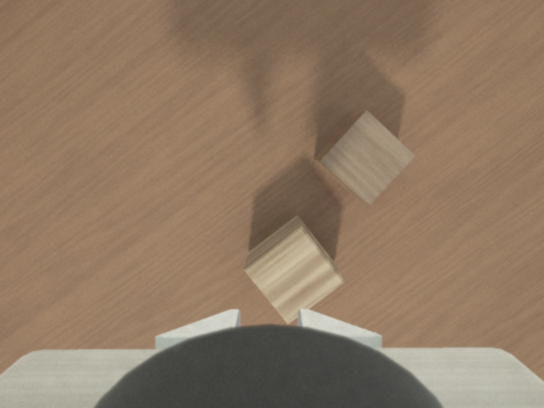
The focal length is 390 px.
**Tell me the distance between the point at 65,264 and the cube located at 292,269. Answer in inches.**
5.4 inches

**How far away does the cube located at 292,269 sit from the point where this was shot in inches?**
7.6 inches

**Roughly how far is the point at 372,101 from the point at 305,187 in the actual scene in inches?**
2.4 inches

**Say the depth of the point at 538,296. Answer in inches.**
9.2 inches

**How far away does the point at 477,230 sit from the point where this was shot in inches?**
9.0 inches

